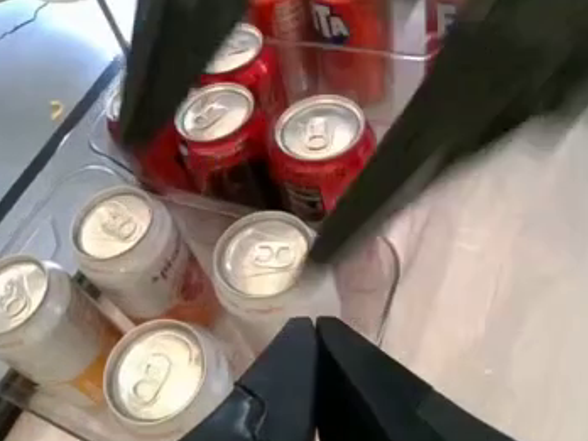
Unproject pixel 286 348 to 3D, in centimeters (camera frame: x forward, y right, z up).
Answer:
(8.7, -0.1, -2.1)

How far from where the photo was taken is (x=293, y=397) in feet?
0.23

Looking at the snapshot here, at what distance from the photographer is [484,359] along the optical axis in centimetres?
36.4

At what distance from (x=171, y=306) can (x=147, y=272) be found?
39 millimetres

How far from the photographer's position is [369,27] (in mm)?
456

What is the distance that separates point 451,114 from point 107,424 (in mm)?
352

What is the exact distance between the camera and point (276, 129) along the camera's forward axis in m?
0.34

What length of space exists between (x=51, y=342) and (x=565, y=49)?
0.30 metres

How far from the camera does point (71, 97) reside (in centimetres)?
215.1

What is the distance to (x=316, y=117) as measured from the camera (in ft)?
1.13

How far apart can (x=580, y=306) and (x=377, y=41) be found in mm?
255

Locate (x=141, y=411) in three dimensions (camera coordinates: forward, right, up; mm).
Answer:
(260, -76, -94)

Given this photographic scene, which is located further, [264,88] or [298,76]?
[298,76]

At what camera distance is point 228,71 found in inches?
15.38

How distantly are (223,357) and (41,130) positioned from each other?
2057 mm

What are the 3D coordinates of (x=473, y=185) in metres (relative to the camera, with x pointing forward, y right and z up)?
(0.448, 0.140, 0.027)

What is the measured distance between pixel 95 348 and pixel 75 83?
2.11 metres

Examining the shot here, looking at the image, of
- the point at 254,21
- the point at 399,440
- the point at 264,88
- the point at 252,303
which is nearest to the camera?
the point at 399,440

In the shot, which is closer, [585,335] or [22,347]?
[22,347]

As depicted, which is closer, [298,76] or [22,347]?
[22,347]

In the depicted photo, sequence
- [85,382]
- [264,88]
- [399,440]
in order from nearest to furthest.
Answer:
[399,440], [85,382], [264,88]

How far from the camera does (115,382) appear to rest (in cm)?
27.2

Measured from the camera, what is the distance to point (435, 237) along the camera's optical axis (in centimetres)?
42.6
